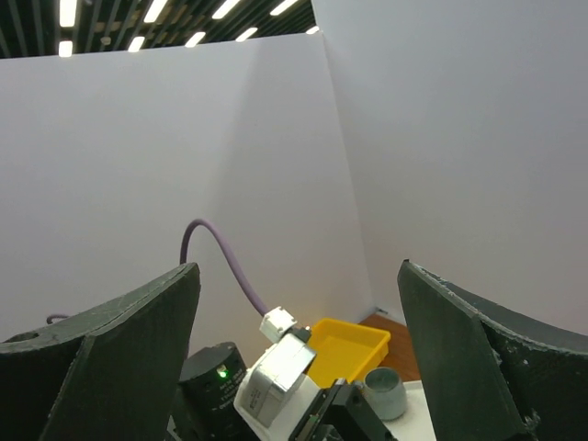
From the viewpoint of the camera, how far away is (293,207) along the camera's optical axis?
1.067m

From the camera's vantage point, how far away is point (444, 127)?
2.805ft

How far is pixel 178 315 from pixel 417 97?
90.0 cm

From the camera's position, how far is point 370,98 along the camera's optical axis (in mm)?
1006

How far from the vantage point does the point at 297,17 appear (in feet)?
13.365

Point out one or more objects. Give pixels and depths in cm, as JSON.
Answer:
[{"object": "grey mug", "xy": [384, 393], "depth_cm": 77.3}, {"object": "yellow bin", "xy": [349, 347], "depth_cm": 109.3}]

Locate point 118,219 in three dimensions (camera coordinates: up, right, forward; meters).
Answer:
(0.016, -0.412, 0.812)

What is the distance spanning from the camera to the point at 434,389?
0.109 metres

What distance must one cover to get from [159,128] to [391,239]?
723 millimetres

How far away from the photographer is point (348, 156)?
1.153 meters

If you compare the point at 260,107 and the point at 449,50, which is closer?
the point at 449,50

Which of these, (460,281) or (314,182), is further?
(314,182)

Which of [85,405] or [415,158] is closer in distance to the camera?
[85,405]

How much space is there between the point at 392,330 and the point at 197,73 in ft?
3.027

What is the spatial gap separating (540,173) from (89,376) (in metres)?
0.841

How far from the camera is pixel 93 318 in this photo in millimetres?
87

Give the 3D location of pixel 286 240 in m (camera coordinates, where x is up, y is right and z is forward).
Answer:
(-0.042, -0.044, 1.066)

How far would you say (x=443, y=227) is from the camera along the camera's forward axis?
3.118 ft
